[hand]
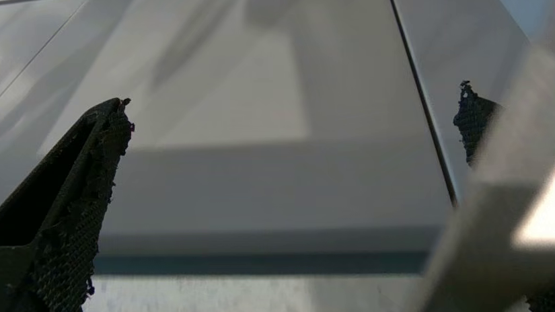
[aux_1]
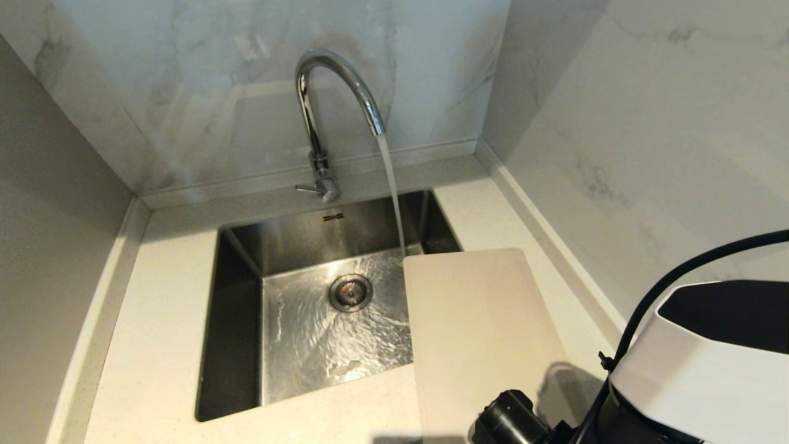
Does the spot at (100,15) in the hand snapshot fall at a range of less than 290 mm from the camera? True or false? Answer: false
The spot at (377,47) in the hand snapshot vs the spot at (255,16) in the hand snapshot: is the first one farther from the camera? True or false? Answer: false
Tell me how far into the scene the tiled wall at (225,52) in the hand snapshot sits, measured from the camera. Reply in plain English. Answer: The depth is 315 mm.
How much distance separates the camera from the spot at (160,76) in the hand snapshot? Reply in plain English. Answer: About 302 mm.
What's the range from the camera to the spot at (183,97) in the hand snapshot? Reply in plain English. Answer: Depth: 281 mm.
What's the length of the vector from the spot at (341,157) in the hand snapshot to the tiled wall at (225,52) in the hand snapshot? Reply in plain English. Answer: Just about 137 mm.
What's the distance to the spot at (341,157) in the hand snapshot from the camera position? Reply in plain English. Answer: That's 227 mm.
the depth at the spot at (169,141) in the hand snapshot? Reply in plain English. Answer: The depth is 251 mm.
